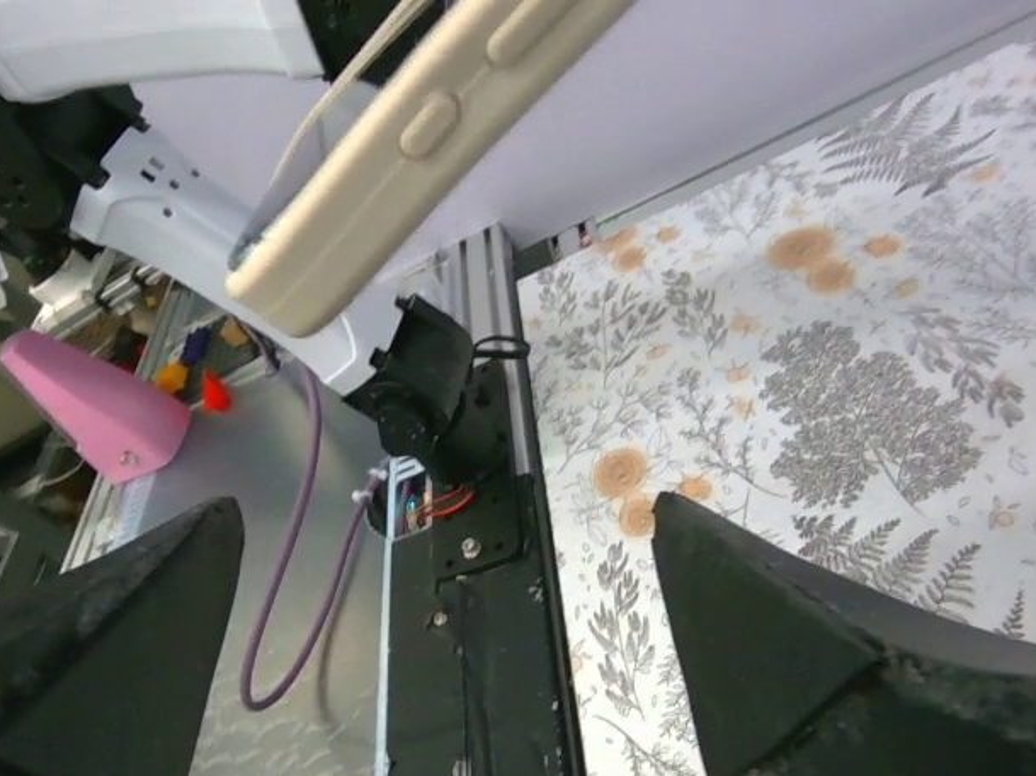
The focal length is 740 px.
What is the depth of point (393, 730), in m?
0.478
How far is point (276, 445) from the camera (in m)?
0.756
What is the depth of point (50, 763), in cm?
7.9
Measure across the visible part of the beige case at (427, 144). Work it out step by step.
Real size: about 1.1 cm
Endpoints: (378, 98), (461, 176)
Size in the image = sqrt((461 - 378)^2 + (176 - 98)^2) = 114 px
